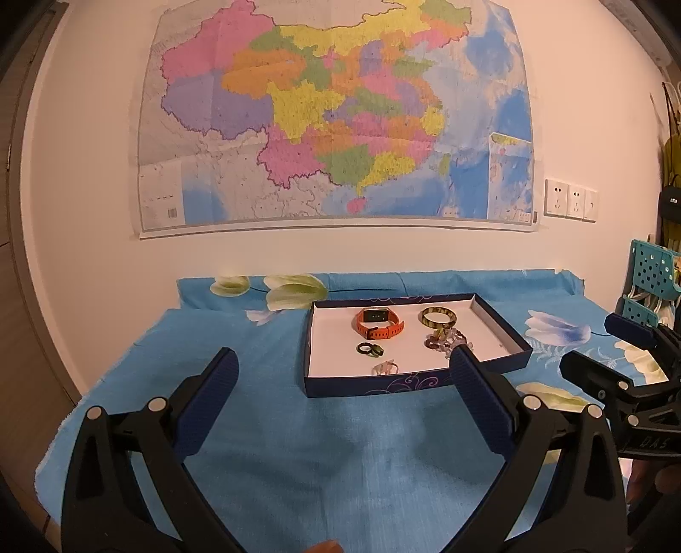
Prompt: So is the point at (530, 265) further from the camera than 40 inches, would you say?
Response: no

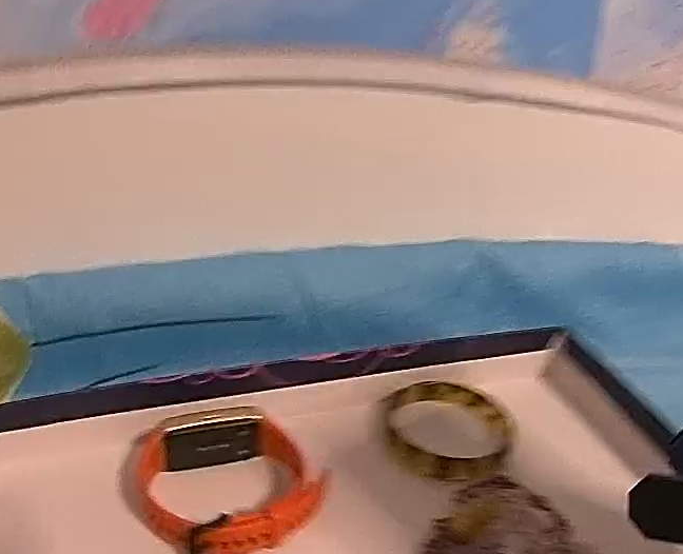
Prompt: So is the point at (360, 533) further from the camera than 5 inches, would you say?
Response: yes

